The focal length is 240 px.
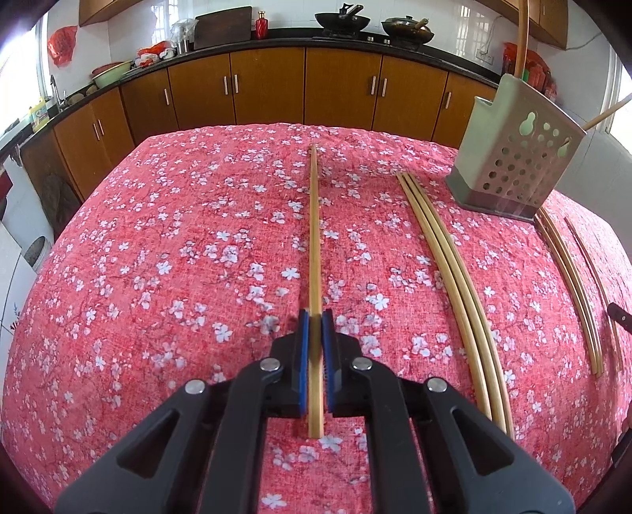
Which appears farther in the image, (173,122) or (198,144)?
(173,122)

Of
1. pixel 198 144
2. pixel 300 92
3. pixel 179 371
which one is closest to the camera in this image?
pixel 179 371

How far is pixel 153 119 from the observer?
107.2cm

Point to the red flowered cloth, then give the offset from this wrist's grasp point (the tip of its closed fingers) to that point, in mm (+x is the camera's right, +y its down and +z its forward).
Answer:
(178, 257), offset (-98, -36, 24)

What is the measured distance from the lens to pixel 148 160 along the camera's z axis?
0.248 metres

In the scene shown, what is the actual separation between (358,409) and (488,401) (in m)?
0.098

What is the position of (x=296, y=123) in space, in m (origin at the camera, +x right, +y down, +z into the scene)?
(-0.103, -0.747, 1.196)

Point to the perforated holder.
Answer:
(517,165)

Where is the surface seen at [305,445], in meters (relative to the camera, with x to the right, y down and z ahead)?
(-0.005, 0.089, 0.091)

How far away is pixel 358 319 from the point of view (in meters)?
0.135

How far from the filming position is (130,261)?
15.0 cm

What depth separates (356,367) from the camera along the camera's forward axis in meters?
0.076

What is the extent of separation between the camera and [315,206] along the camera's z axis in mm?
190

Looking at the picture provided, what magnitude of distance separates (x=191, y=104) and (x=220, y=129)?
1.162m

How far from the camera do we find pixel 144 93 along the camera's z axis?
36.12 inches

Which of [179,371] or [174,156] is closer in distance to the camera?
[179,371]

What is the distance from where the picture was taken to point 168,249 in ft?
0.520

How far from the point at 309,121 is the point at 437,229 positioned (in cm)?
124.9

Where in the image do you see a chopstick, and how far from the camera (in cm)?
[314,237], 16.7 cm

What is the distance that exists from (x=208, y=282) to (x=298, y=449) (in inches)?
4.39
